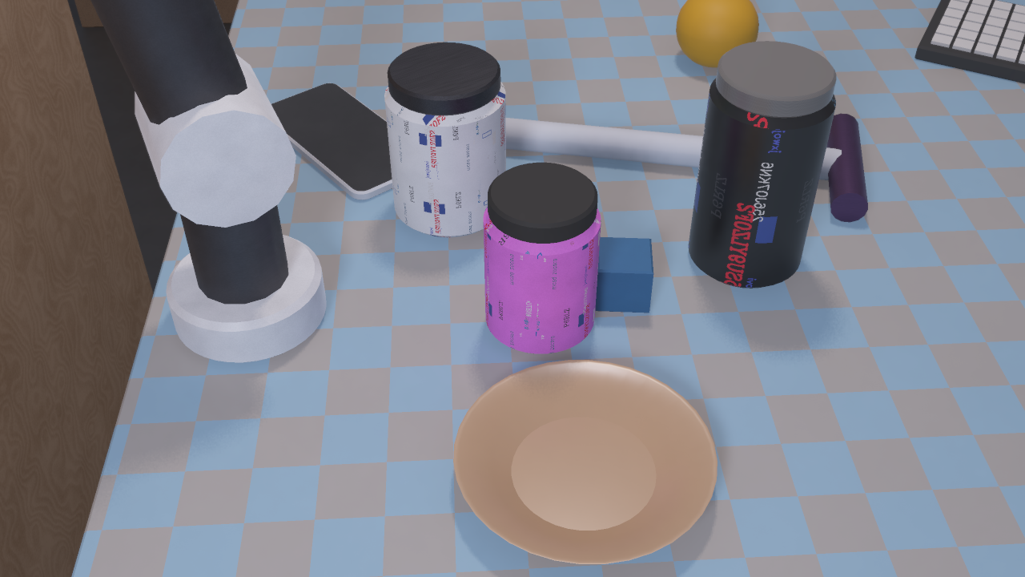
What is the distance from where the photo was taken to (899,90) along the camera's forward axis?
37.30 inches

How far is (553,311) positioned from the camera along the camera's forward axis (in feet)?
2.191

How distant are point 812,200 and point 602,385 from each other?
7.61 inches

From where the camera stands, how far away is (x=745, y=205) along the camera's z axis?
697 mm

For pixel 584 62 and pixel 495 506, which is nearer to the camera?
pixel 495 506

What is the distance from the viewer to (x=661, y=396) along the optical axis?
0.647 meters

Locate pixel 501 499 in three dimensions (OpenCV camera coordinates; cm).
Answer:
(-0.6, 11.7, 59.8)

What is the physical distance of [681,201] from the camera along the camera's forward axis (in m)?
0.824

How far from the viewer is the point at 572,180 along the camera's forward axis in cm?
66.0

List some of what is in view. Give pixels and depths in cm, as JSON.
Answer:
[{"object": "block", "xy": [625, 275], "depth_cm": 70.7}, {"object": "phone", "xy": [339, 139], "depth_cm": 87.5}]

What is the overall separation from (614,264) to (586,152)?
173 millimetres

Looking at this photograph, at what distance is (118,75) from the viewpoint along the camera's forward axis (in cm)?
265.8

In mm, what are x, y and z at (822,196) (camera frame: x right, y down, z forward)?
(238, -70, 829)

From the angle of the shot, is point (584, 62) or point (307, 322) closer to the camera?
point (307, 322)

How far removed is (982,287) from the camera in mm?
749

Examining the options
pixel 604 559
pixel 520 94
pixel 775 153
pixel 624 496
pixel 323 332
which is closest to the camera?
pixel 604 559

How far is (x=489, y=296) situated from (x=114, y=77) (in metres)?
2.252

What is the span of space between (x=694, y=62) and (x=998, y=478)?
48.1cm
